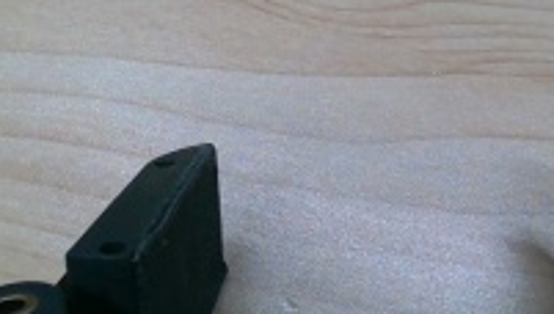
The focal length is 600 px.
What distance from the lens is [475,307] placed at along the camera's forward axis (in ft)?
0.34

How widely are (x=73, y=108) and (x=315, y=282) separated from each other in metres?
0.06

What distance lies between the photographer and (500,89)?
0.13 m

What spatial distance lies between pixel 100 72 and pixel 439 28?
76 millimetres

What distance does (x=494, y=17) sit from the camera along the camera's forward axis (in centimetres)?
13.6

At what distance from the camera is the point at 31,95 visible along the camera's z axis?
0.437 feet

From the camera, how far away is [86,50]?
0.14 metres

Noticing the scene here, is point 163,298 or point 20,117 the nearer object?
point 163,298

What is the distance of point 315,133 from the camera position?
0.12 meters

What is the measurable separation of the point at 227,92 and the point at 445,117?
0.153ft

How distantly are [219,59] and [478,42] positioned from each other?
0.192 ft

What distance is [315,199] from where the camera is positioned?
11.7cm

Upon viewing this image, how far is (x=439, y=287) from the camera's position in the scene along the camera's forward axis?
10.6 cm

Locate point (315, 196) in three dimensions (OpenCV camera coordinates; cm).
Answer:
(0.8, 0.8, 11.7)

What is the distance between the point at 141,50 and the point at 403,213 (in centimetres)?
6.8

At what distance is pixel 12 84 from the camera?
135mm

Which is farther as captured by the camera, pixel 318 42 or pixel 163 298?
pixel 318 42

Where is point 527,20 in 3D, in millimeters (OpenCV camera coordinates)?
(59, -32, 135)

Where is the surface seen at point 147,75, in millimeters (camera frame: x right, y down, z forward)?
(-27, -18, 134)

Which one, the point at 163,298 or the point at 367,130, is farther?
the point at 367,130
